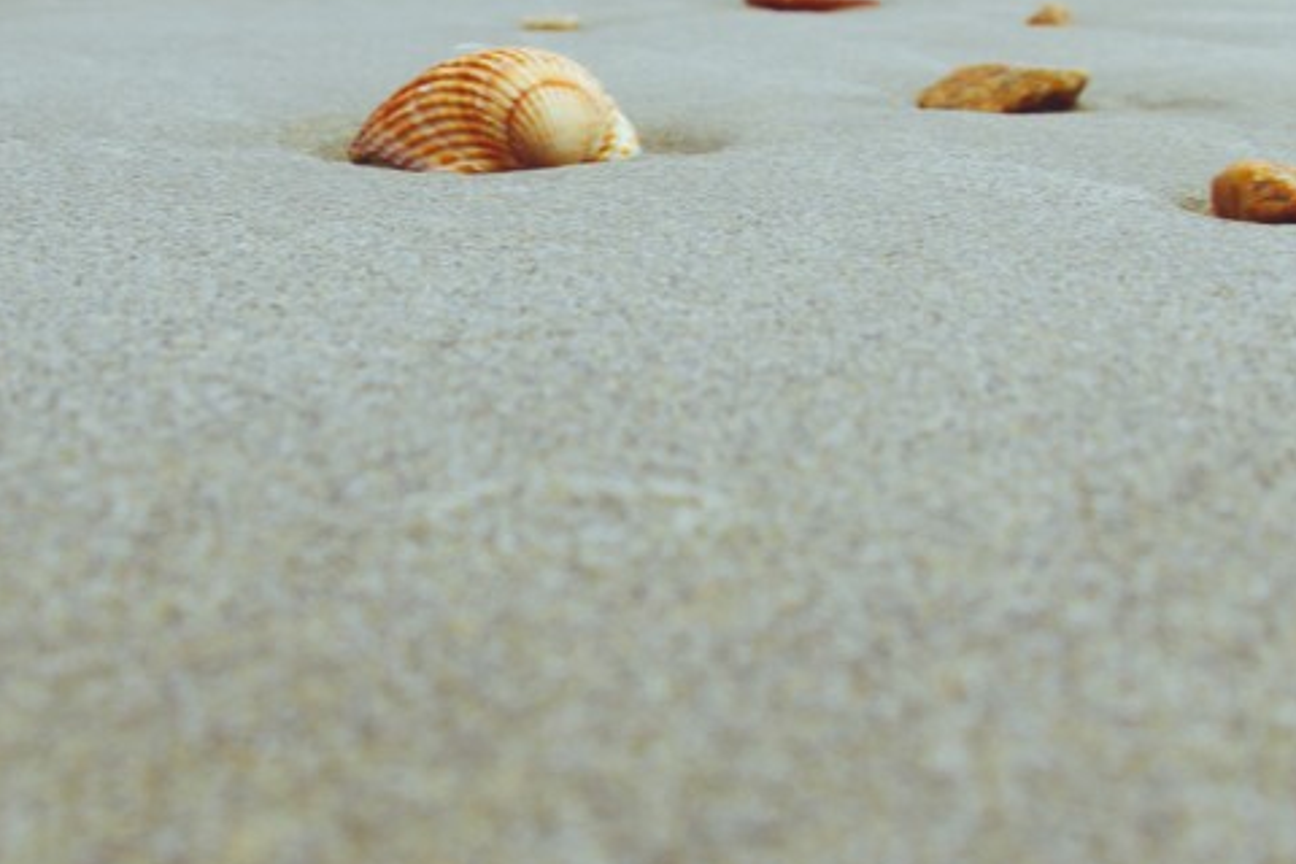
How far is it from the spot at pixel (1008, 768) over to the small pebble at (1005, 90)? -> 22.8 cm
Estimate how far from the lens the small pebble at (1005, 90) is. -> 34.9 cm
What's the z-distance of the white shell at (498, 117) from the camera? -> 29.0 cm
